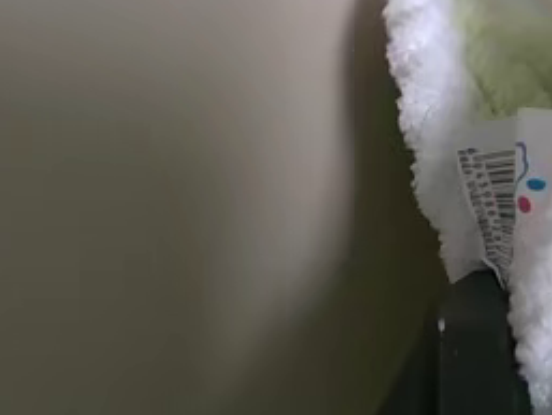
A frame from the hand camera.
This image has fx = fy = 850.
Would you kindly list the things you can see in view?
Fluffy white and green fabric item, printed tag, dark gripper part, plain blurry surface
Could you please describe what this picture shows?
A close-up, partly blurry view shows a plain greyish-brown surface on the left and, on the right, a fluffy white and pale green item with a printed tag beside a dark gripper part.
Compare the depth of the point at 492,20 and the small printed tag at 495,192. Which is farther?
Of the point at 492,20 and the small printed tag at 495,192, the more distant from the viewpoint is the point at 492,20.
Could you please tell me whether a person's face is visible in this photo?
No, there is no person's face visible in this photo.
